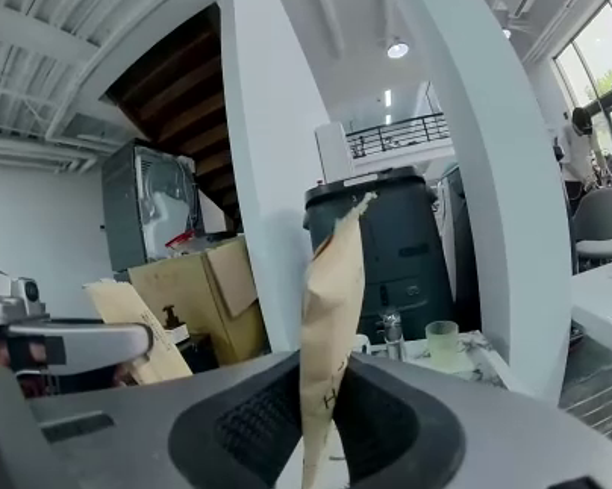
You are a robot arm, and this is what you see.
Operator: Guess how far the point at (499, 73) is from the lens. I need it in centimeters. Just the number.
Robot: 39.1
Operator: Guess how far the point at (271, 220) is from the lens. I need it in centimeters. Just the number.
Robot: 98.3
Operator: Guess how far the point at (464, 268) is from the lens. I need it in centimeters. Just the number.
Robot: 100.8
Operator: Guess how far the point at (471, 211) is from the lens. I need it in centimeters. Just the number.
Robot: 63.6
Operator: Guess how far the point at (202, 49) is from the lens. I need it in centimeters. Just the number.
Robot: 130.7
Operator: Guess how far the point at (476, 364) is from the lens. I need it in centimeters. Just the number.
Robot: 41.5
